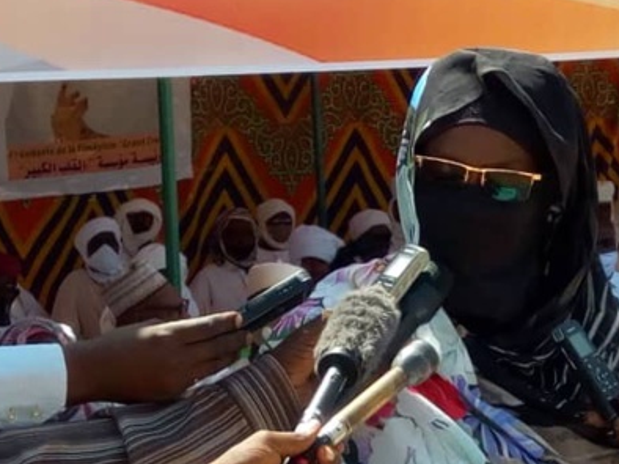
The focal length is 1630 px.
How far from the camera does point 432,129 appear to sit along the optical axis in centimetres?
241

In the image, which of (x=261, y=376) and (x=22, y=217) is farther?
(x=22, y=217)

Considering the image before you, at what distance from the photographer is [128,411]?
8.69ft

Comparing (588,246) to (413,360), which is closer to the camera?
(413,360)

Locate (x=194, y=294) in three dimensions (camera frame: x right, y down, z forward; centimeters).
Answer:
(-56, 31, 812)

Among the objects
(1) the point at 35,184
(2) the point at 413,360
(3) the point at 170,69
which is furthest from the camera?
(1) the point at 35,184

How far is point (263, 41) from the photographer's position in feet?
14.2

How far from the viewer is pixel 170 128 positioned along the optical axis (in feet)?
15.4

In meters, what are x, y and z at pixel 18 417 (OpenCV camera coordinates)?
(-0.45, 0.29, 2.62)

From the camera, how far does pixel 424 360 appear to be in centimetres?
203

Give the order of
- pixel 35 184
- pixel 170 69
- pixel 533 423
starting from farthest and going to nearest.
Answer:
pixel 35 184
pixel 170 69
pixel 533 423

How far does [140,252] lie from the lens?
8.25 m

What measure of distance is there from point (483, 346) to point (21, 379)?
0.74 meters

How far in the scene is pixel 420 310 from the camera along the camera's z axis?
222 centimetres

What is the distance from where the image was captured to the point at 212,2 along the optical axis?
13.9 ft

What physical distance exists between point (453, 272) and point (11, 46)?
1903mm

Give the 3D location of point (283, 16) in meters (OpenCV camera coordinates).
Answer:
(-0.07, -0.57, 4.37)

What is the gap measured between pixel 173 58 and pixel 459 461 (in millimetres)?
2136

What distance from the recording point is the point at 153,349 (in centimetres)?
267

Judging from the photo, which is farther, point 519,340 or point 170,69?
point 170,69

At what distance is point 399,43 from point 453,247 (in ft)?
7.10

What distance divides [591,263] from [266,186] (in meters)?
7.12

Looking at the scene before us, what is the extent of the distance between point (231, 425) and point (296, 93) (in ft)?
23.2
